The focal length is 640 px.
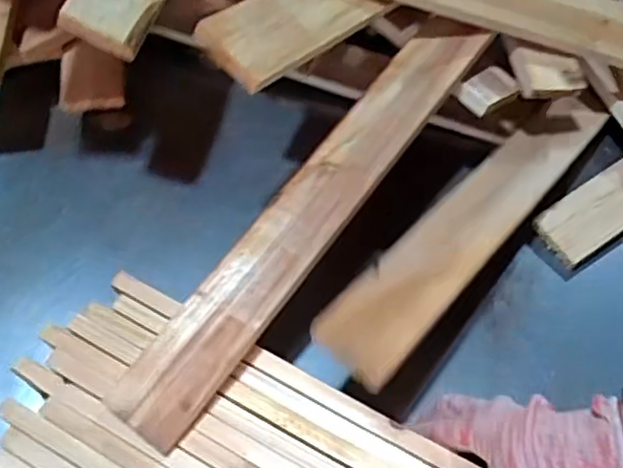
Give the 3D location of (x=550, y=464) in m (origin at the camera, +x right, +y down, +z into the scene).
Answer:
(0.154, 0.149, 0.401)

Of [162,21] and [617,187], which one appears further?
[162,21]

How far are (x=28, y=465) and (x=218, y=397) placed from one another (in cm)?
13.5

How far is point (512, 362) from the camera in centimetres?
54.2

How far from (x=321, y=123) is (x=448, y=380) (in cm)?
30.6

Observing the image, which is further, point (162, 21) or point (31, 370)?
point (162, 21)

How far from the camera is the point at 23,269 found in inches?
24.56

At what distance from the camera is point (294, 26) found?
18.92 inches

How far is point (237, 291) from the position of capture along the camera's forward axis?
0.496 metres

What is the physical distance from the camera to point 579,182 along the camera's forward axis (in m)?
0.610

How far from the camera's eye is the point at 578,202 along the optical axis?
608 millimetres

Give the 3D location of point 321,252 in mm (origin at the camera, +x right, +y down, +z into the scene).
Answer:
(9, 14, 491)

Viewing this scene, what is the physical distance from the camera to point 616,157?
65.4cm

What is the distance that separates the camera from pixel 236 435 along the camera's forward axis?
466 mm

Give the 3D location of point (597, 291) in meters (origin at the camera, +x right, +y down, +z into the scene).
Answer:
(0.267, 0.054, 0.575)

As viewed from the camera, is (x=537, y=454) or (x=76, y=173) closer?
(x=537, y=454)

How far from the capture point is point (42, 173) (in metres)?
0.669

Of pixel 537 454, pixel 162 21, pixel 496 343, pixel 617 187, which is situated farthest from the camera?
pixel 162 21

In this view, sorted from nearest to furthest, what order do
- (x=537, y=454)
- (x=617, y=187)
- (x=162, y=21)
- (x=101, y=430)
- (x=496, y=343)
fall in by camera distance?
(x=537, y=454), (x=101, y=430), (x=496, y=343), (x=617, y=187), (x=162, y=21)

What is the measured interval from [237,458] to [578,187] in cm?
40.8

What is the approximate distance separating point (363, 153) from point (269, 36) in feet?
0.395

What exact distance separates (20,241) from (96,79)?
176mm

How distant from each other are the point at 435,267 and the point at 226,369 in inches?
6.90
